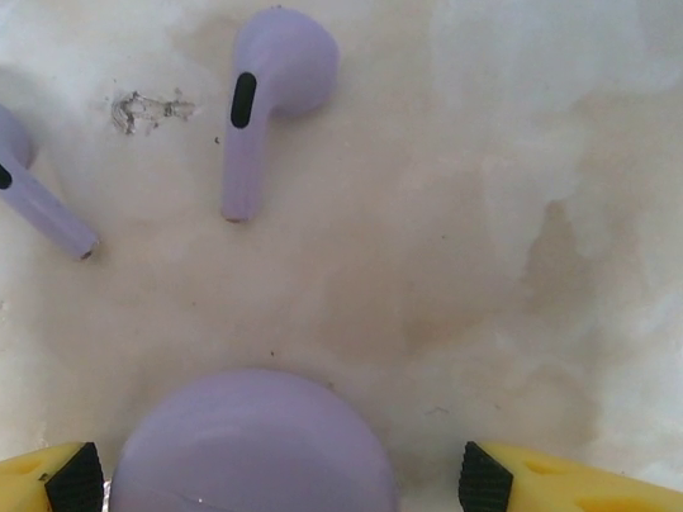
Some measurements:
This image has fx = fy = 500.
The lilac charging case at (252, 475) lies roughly 0.6 in from the fingertips.
